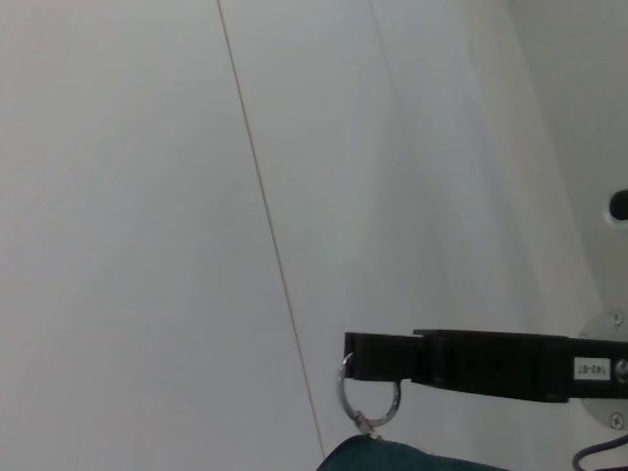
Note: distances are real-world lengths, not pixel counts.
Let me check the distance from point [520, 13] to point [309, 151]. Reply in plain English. It's about 109.9 centimeters.
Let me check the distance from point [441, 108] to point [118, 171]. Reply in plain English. It's about 70.7 centimeters.
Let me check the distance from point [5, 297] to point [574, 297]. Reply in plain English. It's about 120.5 centimeters.
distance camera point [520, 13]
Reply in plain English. The depth is 171.1 centimeters.
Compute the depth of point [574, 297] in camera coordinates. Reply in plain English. Roughly 144.3 centimeters.
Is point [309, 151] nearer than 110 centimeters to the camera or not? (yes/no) yes
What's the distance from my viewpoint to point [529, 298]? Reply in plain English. 124.6 centimeters, roughly.
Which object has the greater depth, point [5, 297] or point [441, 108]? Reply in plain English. It's point [441, 108].
